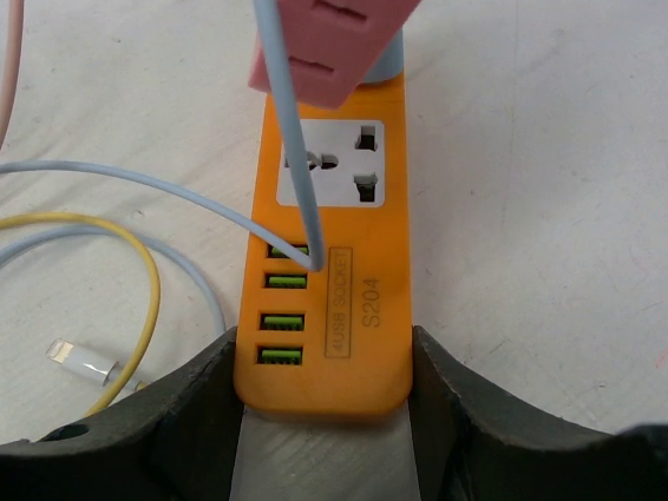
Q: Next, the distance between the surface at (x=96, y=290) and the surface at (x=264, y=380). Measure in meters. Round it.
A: 0.08
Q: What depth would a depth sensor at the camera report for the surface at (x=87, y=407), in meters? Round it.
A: 0.15
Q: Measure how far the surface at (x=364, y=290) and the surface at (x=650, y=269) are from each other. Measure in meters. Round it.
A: 0.12
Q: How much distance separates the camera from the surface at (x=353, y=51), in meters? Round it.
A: 0.10
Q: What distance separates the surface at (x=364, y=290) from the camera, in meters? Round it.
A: 0.13
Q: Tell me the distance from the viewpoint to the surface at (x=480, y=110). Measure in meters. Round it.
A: 0.20
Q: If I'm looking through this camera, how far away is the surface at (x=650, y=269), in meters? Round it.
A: 0.17
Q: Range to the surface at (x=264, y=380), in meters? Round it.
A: 0.12
